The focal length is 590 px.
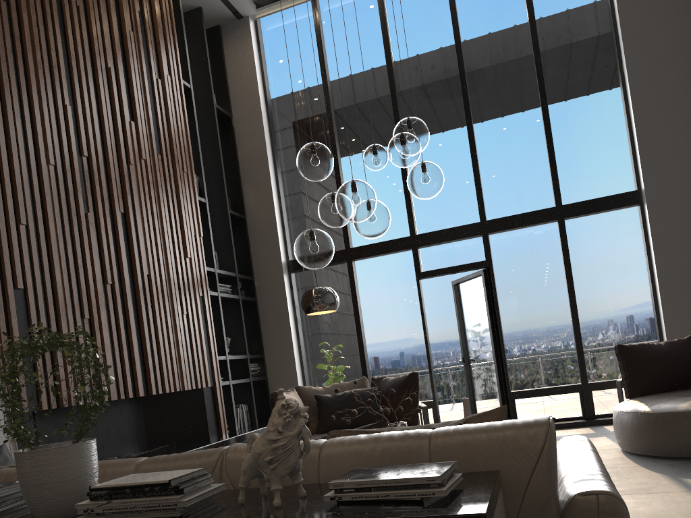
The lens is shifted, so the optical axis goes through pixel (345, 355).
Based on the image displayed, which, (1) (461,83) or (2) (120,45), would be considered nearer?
(2) (120,45)

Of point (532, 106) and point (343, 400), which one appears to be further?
point (532, 106)

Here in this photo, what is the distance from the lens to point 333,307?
15.9ft

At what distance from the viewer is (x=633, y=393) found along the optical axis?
5266mm

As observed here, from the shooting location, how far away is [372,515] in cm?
123

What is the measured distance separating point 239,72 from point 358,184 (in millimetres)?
5526

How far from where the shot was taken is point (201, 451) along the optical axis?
1.89 meters

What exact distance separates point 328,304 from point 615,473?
249 cm

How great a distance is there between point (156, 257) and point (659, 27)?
5.74 metres

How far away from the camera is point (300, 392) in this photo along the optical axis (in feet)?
19.6

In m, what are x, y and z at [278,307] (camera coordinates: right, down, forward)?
(-0.87, -0.62, 7.70)

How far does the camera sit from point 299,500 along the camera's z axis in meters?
1.47

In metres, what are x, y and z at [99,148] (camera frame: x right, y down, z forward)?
(-2.06, -1.73, 4.95)

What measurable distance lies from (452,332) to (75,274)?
836 inches

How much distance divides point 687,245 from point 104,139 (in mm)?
5821

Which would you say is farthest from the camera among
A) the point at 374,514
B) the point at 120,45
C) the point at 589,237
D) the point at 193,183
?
the point at 589,237

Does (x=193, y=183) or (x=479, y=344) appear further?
(x=479, y=344)

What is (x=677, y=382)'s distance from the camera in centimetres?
528

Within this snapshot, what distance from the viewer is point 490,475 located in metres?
1.47

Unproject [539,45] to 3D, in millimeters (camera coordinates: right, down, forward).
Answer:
(2261, -3609, 6883)

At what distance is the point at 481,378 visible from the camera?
24.8ft

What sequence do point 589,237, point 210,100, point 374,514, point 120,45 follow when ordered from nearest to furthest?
point 374,514, point 120,45, point 589,237, point 210,100

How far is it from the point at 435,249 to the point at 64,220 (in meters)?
4.32
